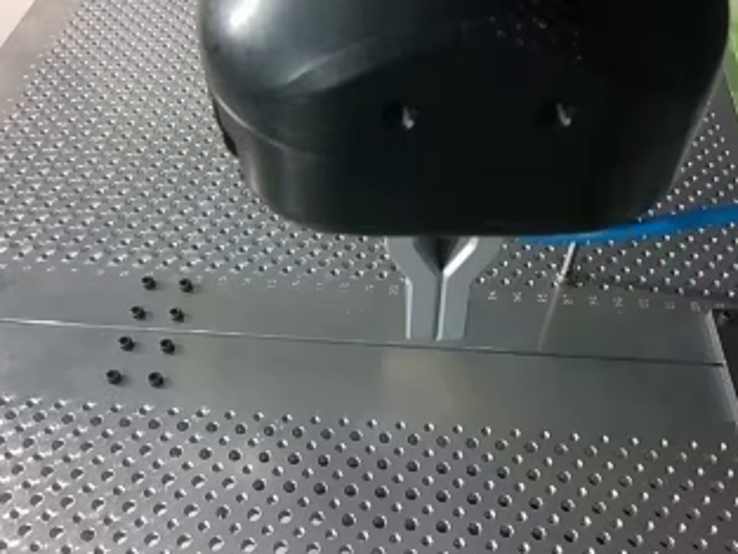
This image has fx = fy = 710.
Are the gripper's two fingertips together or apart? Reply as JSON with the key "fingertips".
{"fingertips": "together"}

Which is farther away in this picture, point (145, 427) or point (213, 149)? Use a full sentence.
From the camera's viewpoint, the farther of point (145, 427) and point (213, 149) is point (213, 149).

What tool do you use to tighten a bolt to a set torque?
A torque wrench

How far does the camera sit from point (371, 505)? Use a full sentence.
As far as I can tell, point (371, 505) is 45.8 cm from the camera.

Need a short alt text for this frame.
Robot gripper above perforated metal table

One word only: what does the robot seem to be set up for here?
Manipulation

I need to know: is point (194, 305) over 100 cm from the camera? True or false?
false

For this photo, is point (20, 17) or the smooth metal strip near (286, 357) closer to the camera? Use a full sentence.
Checking point (20, 17) against the smooth metal strip near (286, 357), the one with less depth is the smooth metal strip near (286, 357).

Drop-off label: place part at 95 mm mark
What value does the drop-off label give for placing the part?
95 mm

